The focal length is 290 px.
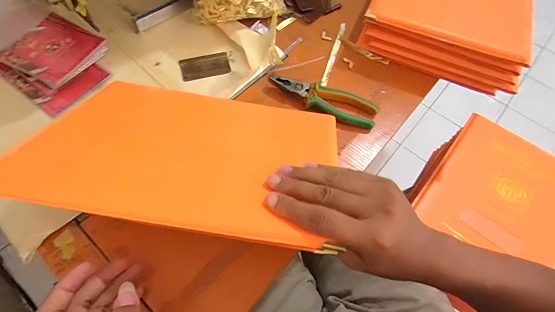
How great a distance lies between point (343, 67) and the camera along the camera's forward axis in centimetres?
49.0

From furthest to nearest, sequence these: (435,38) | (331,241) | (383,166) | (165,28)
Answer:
(383,166) → (165,28) → (435,38) → (331,241)

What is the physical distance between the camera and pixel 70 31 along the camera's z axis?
18.67 inches

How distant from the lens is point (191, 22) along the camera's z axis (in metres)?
0.53

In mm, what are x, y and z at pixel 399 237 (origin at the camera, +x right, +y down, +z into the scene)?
(100, 67, 233)

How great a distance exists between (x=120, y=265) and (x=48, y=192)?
0.323 ft

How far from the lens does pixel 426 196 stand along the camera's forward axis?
53.9 centimetres

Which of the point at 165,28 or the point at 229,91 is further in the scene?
the point at 165,28

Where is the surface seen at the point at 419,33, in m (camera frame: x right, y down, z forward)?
(0.219, -0.189, 0.442)

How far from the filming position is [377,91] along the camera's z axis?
47.3cm

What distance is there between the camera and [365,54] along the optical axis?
51.3 centimetres

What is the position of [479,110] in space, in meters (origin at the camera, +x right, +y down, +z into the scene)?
(1.063, -0.240, 1.507)

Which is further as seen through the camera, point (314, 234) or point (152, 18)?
point (152, 18)

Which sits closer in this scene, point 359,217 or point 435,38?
point 359,217

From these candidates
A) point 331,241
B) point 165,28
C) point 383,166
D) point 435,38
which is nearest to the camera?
point 331,241

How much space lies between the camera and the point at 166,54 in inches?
19.26

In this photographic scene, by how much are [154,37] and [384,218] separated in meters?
0.48

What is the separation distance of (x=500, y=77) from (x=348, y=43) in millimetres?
242

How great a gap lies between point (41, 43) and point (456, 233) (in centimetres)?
76.6

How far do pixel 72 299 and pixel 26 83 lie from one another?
365 millimetres

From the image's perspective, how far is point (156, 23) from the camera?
1.704 ft

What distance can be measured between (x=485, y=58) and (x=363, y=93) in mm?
178

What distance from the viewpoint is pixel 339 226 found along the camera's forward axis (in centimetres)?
23.2
